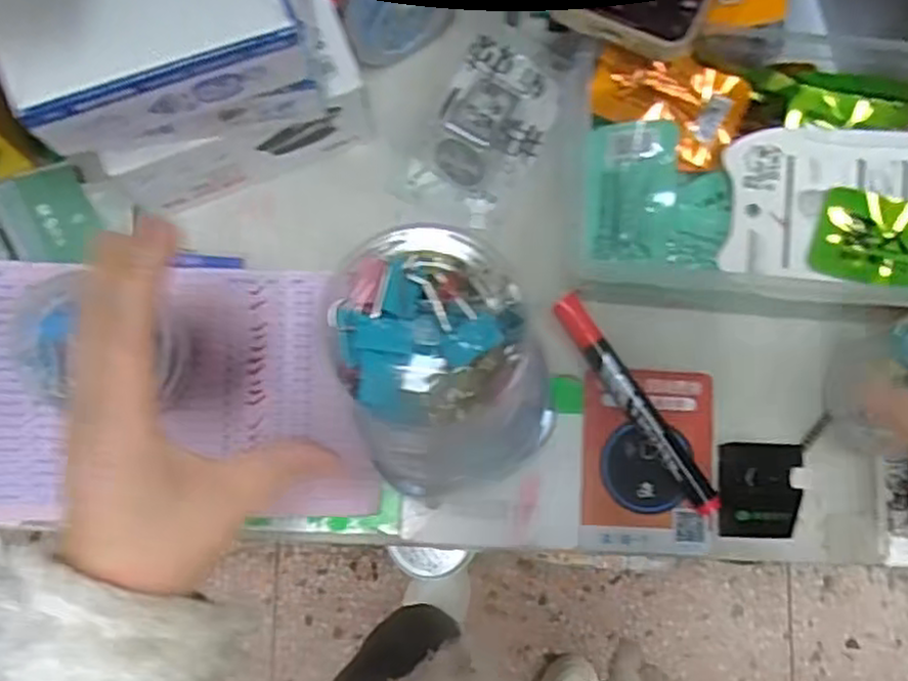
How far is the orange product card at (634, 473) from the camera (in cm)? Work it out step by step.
Edge pixels: (646, 369), (646, 554)
True span across the line of sight: about 10.5 cm
Apparent span = 554 - 369 = 185 px
Focal length: about 750 px
Depth = focal length * true span / apparent span = 750 * 10.5 / 185 = 42.6 cm
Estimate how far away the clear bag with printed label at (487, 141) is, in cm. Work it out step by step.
Edge pixels: (534, 43), (433, 219)
True span across the line of sight: about 11.7 cm
Apparent span = sqrt((534 - 433)^2 + (219 - 43)^2) = 203 px
Depth = focal length * true span / apparent span = 750 * 11.7 / 203 = 43.2 cm
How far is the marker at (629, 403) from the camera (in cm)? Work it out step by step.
Edge pixels: (560, 299), (717, 511)
True span across the line of sight: about 14.8 cm
Apparent span = sqrt((717 - 560)^2 + (511 - 299)^2) = 264 px
Depth = focal length * true span / apparent span = 750 * 14.8 / 264 = 42.0 cm
